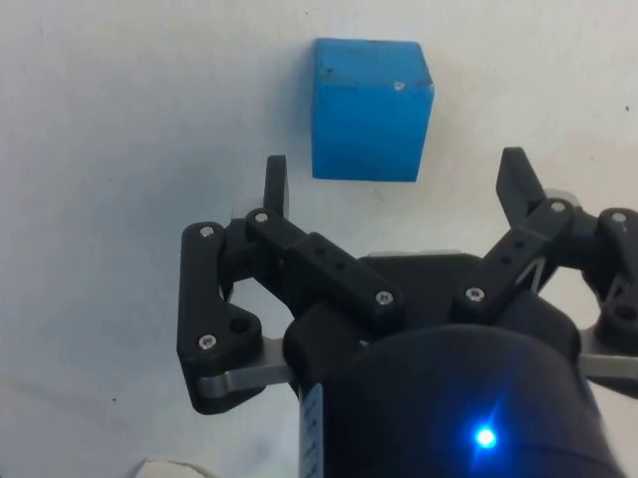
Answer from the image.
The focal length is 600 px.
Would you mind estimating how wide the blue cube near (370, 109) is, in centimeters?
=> 5.2 centimetres
